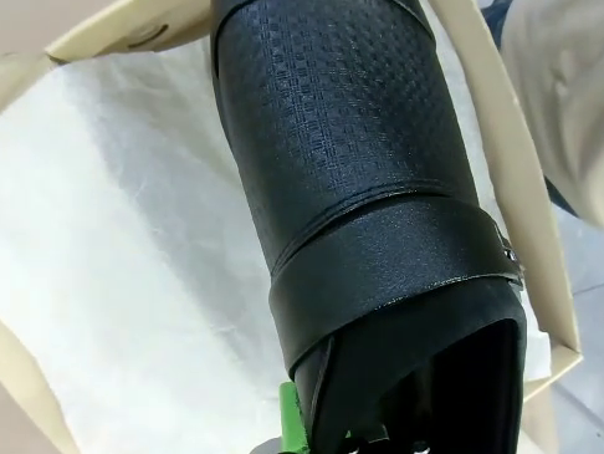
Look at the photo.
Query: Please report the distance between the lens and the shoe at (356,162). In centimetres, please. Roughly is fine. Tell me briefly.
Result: 10 cm, roughly.
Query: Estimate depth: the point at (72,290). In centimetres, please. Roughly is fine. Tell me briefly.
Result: I'd estimate 26 cm.
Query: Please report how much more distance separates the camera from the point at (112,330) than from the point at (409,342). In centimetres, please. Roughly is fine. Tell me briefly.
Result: The point at (112,330) is 17 cm farther back.
